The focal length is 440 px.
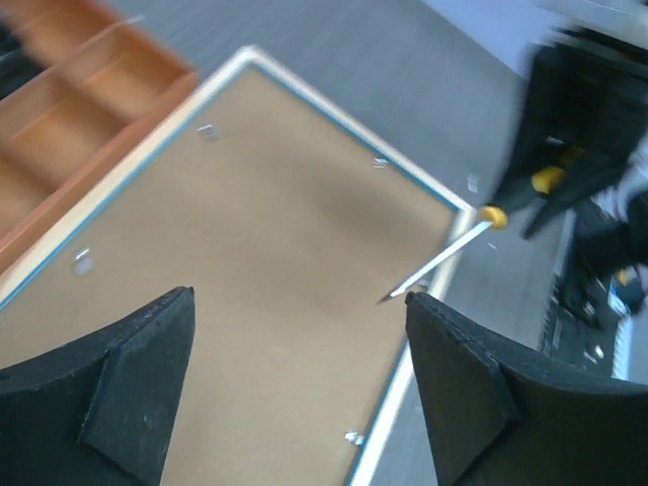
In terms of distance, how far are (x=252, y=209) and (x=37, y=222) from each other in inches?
7.37

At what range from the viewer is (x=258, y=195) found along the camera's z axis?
0.448m

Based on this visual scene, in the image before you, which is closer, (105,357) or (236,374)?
(105,357)

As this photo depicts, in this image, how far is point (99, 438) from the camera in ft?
0.262

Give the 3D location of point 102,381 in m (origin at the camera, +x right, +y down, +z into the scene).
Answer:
(-0.042, 0.026, 0.081)

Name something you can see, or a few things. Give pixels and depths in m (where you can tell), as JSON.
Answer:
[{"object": "screwdriver", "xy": [439, 258]}, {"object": "board", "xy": [262, 253], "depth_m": 0.424}]

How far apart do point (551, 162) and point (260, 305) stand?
10.25 inches

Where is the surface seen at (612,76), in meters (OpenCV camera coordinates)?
(0.163, -0.094, 0.253)

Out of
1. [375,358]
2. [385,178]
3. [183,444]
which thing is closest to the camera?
[183,444]

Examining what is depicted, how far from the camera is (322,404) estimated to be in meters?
0.387

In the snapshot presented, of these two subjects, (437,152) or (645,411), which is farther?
(437,152)

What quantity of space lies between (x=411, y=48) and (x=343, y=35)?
0.376ft

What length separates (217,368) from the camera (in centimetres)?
36.5

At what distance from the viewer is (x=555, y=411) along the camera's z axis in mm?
62

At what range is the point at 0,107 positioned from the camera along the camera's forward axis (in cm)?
34.4

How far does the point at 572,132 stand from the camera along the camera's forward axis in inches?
11.56

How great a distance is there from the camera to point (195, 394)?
350mm

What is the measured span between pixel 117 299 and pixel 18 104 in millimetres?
188
